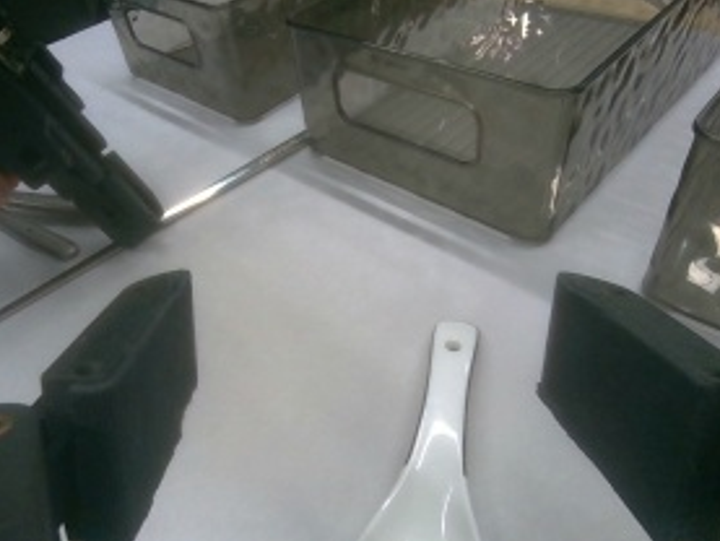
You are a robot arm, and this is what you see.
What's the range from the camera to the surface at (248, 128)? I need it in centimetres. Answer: 35.9 centimetres.
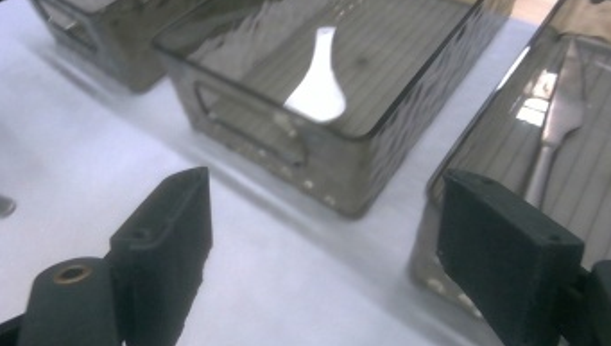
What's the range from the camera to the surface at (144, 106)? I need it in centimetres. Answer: 31.0 centimetres.
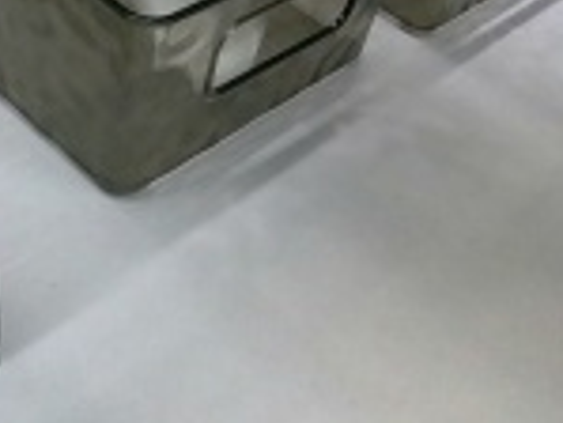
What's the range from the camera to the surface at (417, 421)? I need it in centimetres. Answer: 25.4 centimetres.
